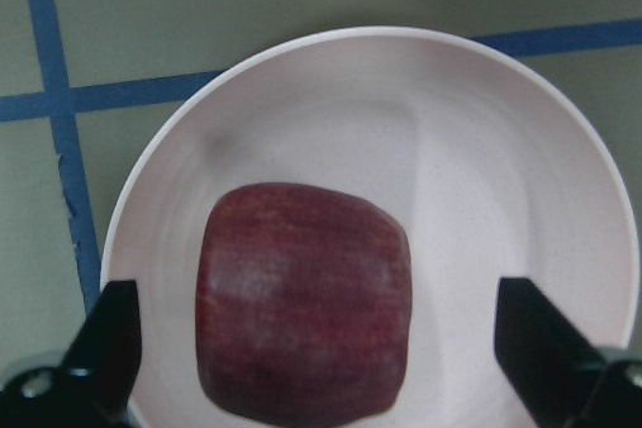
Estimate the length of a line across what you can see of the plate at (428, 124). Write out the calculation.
True span ≈ 19.2 cm
Edge pixels: (105, 241), (636, 241)
Span in the image = 636 - 105 = 531 px
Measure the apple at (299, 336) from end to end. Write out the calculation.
True span ≈ 7.0 cm
Edge pixels: (292, 426), (313, 187)
Span in the image = sqrt((313 - 292)^2 + (426 - 187)^2) = 240 px
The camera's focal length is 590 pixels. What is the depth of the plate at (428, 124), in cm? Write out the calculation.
Distance = focal length * true span / span in the image = 590 * 19.2 / 531 = 21.3 cm
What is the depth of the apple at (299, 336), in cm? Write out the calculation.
Distance = focal length * true span / span in the image = 590 * 7.0 / 240 = 17.2 cm
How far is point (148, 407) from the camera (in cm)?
22.7
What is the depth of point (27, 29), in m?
0.223
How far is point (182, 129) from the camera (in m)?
0.209
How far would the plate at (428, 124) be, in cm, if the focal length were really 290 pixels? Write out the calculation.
Distance = focal length * true span / span in the image = 290 * 19.2 / 531 = 10.5 cm
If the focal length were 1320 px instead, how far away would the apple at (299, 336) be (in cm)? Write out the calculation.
Distance = focal length * true span / span in the image = 1320 * 7.0 / 240 = 38.5 cm
